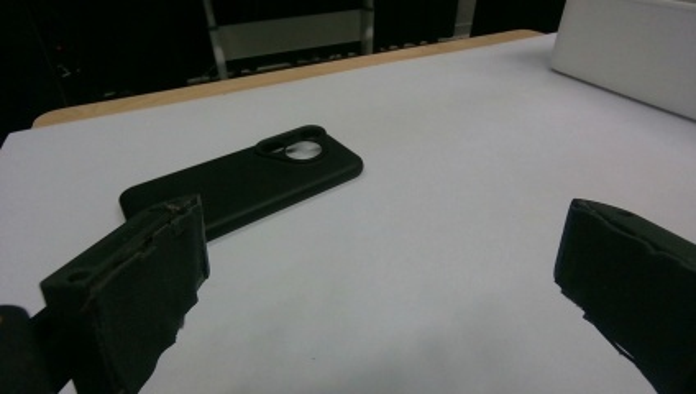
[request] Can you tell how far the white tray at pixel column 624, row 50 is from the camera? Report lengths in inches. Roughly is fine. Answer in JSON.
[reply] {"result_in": 14}
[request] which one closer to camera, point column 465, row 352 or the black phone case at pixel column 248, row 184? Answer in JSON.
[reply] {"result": "point column 465, row 352"}
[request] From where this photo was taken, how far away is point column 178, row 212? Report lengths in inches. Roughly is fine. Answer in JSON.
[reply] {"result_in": 3}
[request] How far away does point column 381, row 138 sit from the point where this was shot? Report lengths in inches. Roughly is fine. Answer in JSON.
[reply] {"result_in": 12}
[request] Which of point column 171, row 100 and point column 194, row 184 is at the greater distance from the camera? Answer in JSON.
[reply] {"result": "point column 171, row 100"}
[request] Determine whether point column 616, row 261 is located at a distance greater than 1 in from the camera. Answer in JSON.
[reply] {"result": true}
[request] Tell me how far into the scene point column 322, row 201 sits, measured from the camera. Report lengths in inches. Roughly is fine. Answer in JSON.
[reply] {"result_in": 10}
